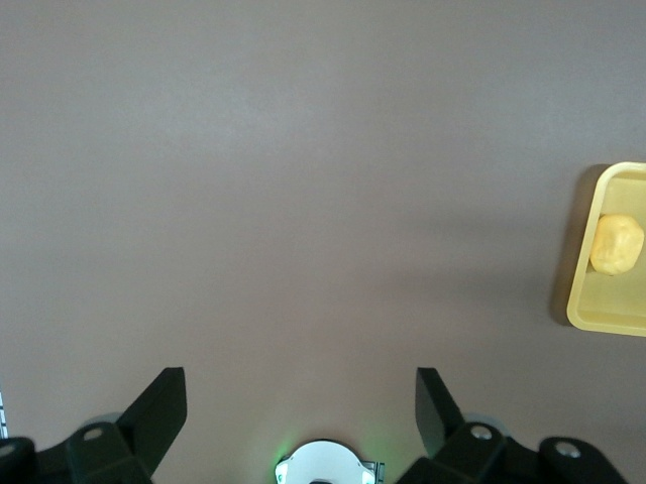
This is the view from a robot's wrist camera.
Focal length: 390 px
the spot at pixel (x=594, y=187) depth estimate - 23 in
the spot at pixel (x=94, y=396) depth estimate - 30 in
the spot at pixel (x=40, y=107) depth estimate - 25 in
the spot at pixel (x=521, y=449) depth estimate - 4 in
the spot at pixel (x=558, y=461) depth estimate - 4 in
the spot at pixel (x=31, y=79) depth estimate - 25 in
